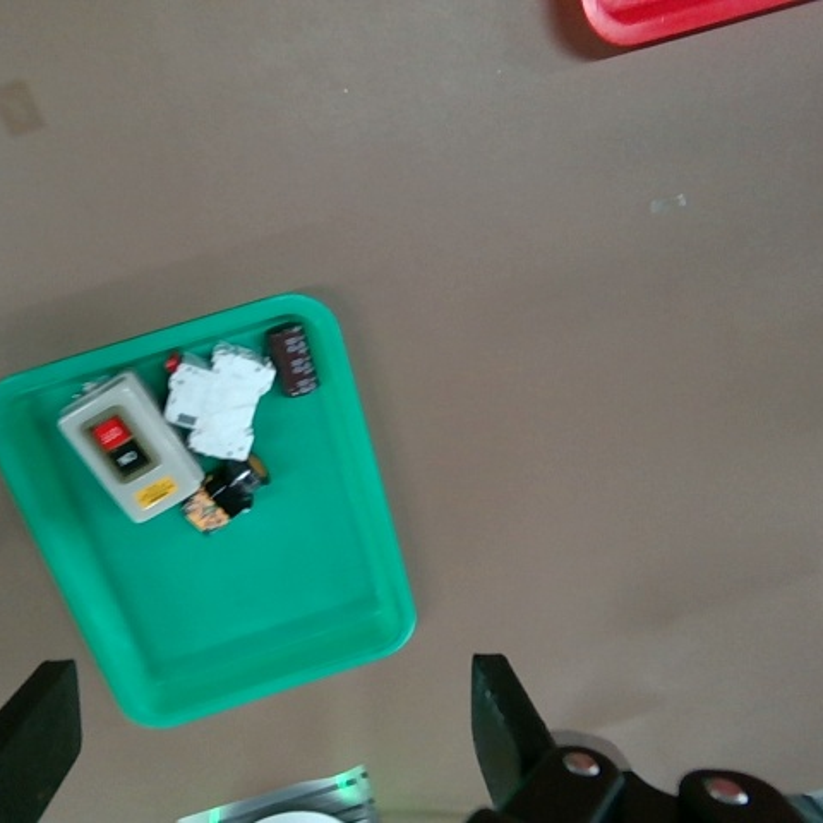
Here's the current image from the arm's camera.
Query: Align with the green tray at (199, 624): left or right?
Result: left
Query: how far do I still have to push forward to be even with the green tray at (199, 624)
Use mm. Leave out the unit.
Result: 403
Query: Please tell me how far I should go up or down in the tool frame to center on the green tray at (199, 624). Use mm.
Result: down by 154
